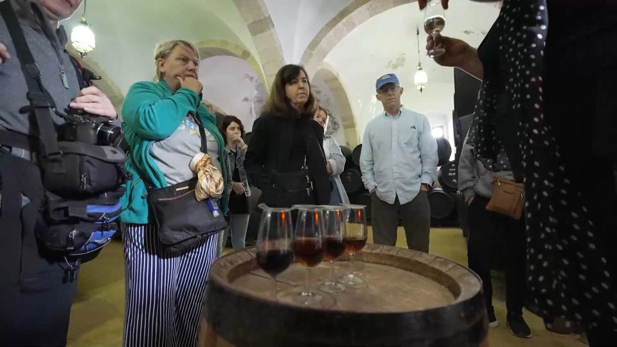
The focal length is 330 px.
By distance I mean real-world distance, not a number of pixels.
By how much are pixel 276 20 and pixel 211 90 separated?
4796 mm

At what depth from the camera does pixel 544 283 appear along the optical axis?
733 millimetres

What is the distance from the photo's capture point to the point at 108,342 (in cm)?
208

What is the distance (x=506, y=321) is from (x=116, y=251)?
4577 mm

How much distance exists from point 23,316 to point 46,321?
7 cm

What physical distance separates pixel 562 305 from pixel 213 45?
23.5 feet

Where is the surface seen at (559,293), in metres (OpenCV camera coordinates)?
(0.55, 0.26, 0.72)

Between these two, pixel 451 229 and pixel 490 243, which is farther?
pixel 451 229

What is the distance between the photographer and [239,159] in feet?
10.8

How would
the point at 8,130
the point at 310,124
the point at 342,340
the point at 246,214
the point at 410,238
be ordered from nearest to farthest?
1. the point at 342,340
2. the point at 8,130
3. the point at 310,124
4. the point at 410,238
5. the point at 246,214

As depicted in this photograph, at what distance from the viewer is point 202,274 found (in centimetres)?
151

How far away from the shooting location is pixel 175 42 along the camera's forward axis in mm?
1588

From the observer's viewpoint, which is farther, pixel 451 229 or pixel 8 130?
pixel 451 229

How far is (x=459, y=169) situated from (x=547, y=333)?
1.21m

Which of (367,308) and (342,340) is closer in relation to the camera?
(342,340)

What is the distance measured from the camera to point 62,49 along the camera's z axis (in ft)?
3.74

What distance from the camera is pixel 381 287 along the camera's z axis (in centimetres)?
91

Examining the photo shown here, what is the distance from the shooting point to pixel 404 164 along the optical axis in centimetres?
267

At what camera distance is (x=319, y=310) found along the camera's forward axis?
2.02ft

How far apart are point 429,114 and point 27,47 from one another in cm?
1289

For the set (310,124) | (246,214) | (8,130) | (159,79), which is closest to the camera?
(8,130)

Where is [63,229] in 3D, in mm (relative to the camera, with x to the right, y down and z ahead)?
(-704, 160, 945)

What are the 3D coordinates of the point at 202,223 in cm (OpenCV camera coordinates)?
(-45, 22, 141)
